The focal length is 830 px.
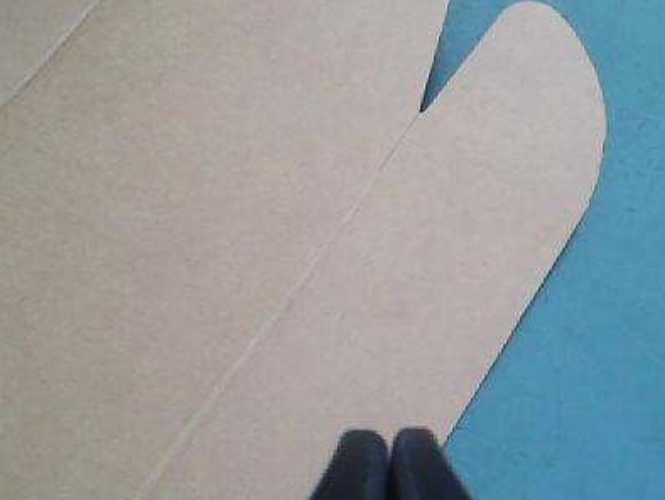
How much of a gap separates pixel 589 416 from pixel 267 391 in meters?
0.151

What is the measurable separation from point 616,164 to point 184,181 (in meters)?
0.233

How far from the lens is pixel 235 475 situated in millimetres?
364

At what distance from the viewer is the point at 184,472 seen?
364mm

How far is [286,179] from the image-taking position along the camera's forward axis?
1.426ft

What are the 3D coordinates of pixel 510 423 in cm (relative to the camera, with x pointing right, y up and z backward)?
(8.3, -8.0, -38.2)

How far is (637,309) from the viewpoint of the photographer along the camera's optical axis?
1.354ft

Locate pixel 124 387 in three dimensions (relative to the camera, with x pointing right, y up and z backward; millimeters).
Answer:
(-93, -62, -379)

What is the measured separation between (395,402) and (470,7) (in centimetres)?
25.7

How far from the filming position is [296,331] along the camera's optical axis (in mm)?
397

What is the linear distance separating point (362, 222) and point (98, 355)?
0.468 ft

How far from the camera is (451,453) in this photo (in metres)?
0.375

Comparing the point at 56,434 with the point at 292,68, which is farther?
the point at 292,68

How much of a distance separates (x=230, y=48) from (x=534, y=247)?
0.199 m

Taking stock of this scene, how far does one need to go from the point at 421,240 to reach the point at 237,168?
10.2 centimetres

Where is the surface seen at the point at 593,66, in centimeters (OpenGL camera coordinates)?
(15.3, 10.8, -48.8)

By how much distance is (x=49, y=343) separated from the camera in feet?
1.265

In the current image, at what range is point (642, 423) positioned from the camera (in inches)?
15.13

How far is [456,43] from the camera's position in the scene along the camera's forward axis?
0.493 m
